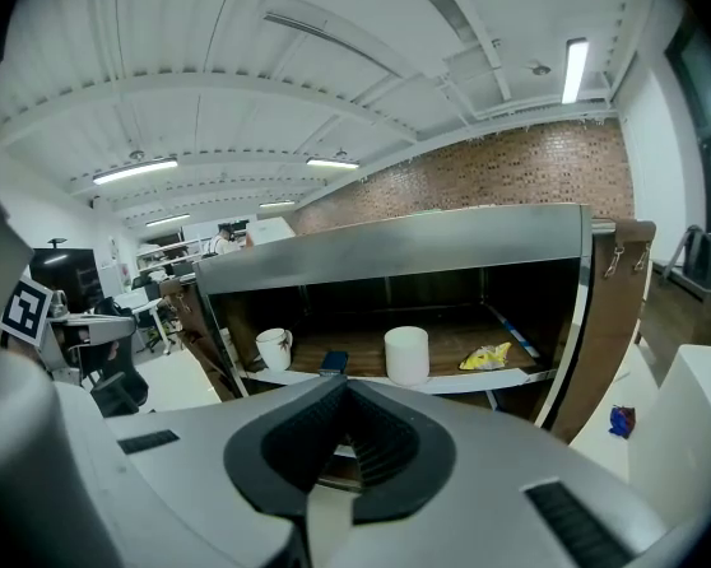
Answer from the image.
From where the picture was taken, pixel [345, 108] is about 2.03 meters away.
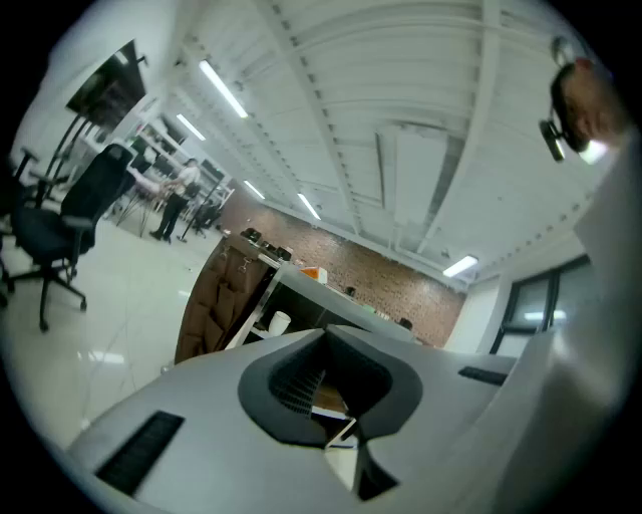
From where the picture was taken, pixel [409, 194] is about 1.78 meters away.
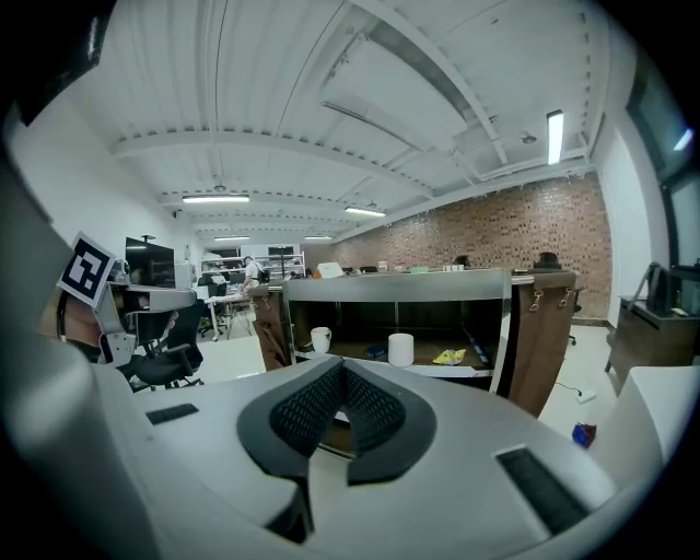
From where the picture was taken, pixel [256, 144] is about 1.53 meters away.
